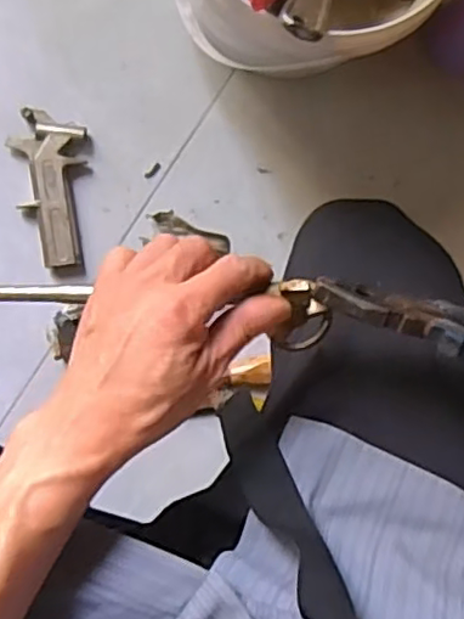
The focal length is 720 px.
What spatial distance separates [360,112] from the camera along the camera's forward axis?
2.202 ft

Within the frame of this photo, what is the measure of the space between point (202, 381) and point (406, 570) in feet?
0.530

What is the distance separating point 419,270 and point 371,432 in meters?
0.163

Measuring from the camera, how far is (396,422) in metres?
0.477

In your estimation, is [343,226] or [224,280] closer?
[224,280]

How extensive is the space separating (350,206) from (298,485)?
0.871 ft

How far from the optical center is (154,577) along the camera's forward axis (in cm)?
41.3

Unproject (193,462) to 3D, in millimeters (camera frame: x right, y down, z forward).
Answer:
(-36, 148, 721)

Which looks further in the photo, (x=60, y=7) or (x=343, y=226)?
(x=60, y=7)

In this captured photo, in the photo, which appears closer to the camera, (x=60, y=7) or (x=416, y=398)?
(x=416, y=398)

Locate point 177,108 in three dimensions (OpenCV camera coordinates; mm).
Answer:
(-52, -194, 681)

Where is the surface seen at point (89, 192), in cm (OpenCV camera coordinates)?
(-13.5, -11.1, 68.1)

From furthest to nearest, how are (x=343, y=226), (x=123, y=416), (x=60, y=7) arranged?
1. (x=60, y=7)
2. (x=343, y=226)
3. (x=123, y=416)

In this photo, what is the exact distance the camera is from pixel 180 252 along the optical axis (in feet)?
1.355

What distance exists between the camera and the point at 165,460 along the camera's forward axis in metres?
0.715

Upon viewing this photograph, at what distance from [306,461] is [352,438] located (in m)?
0.034

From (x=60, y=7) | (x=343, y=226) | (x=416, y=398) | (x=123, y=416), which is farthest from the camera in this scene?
(x=60, y=7)

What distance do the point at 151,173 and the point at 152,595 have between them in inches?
15.60

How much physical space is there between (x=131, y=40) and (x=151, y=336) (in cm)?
39.9

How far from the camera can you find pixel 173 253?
0.411 metres

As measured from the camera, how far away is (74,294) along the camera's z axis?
0.470 m

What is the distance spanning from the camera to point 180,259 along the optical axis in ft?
1.341

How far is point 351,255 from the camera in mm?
574
